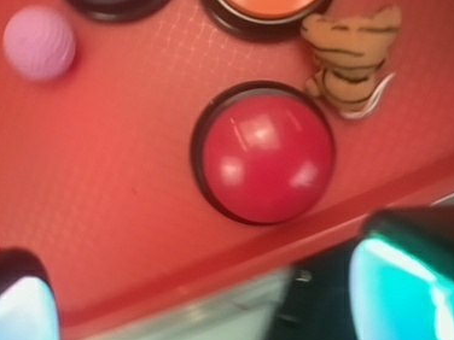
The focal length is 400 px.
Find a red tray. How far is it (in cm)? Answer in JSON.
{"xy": [68, 170], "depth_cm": 25.3}
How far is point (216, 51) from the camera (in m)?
0.249
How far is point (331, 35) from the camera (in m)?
0.209
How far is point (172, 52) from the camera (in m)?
0.250
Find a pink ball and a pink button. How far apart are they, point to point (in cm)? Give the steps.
Pink ball: at (39, 40), depth ≈ 21.8 cm
Pink button: at (265, 154), depth ≈ 21.8 cm
Offset in the image plane ≈ 14.0 cm
Depth offset = 21.8 - 21.8 = 0.0 cm
Distance = √(offset in the image plane² + depth offset²) = √(14.0² + 0.0²) = 14.0 cm
